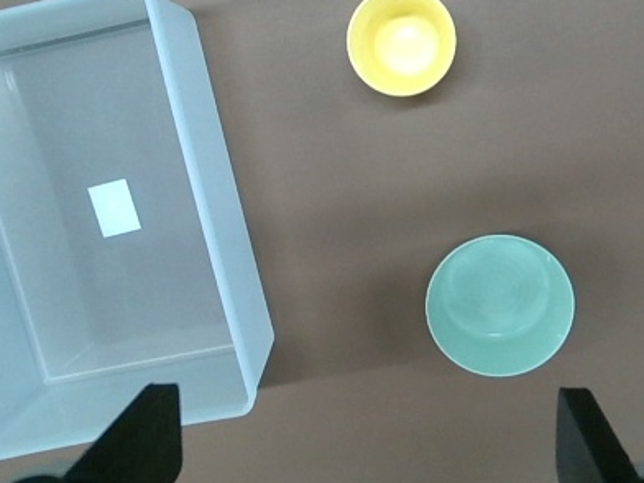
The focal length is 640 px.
fingertips → the glossy mint-green round bowl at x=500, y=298 = 40.9 centimetres
